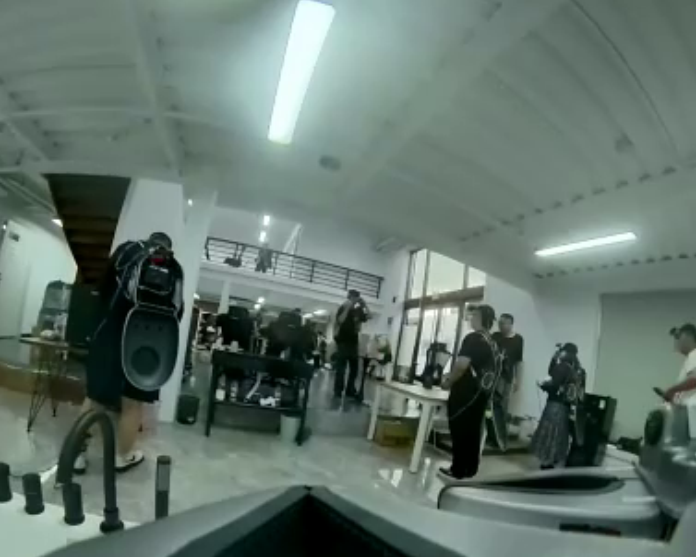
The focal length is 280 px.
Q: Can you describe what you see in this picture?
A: A wide, bright indoor workspace with a white ceiling and an upper balcony, where several people stand around tables, some wearing gear on their backs.
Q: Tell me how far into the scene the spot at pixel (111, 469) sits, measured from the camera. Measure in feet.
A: 1.1 feet
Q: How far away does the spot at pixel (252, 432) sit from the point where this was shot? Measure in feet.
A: 8.2 feet
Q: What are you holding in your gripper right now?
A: Nothing that can be seen
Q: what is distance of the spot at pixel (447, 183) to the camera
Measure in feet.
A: 9.7 feet
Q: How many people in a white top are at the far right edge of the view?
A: There is one person in a white top there.
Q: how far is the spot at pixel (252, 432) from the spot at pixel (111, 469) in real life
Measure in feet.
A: 8.4 feet
